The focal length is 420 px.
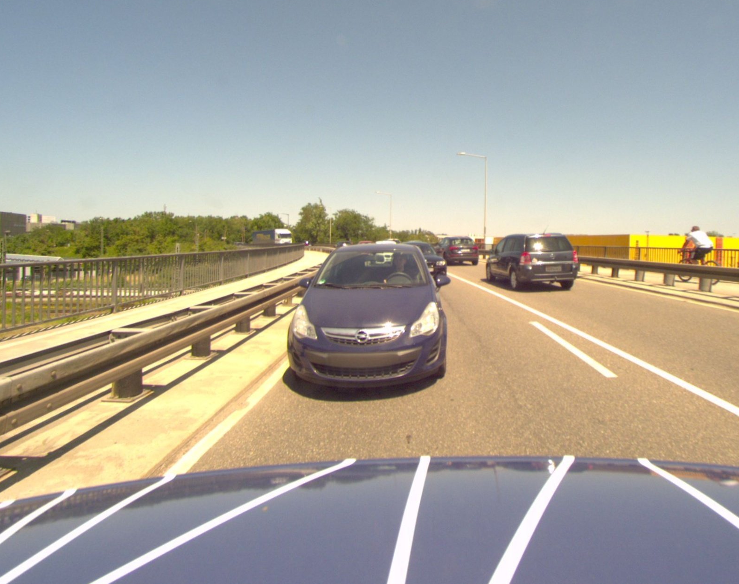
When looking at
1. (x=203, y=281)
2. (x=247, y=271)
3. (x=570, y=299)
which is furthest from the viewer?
(x=247, y=271)

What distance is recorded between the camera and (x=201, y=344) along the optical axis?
4.90m

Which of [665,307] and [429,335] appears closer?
[429,335]

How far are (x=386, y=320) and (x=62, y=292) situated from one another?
18.5ft

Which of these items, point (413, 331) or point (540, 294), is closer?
point (413, 331)

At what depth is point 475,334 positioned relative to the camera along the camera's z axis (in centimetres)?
733

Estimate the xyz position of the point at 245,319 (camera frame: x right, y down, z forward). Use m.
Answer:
(-1.63, 0.36, 6.12)

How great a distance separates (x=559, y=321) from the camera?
791 cm

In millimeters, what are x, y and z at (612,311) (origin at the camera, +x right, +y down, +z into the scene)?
(5288, 452, 8664)

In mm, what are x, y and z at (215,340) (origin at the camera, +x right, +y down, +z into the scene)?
(-1687, 526, 5170)

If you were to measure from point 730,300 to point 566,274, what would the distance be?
370 centimetres

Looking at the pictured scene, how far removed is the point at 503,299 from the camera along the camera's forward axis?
10880 mm

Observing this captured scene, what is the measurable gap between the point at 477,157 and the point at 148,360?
34.6 meters

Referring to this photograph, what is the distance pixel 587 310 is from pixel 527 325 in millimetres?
2142

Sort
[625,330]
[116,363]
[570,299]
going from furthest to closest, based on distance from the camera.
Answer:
[570,299], [625,330], [116,363]

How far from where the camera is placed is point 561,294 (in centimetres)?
1141

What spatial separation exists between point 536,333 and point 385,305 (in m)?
3.64

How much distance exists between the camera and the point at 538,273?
33.5 ft

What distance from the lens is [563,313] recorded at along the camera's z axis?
8712 mm

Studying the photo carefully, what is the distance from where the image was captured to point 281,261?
2057 cm

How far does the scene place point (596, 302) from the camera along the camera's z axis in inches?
383

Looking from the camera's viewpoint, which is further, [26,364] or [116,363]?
[26,364]

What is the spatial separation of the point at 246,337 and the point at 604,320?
6526mm
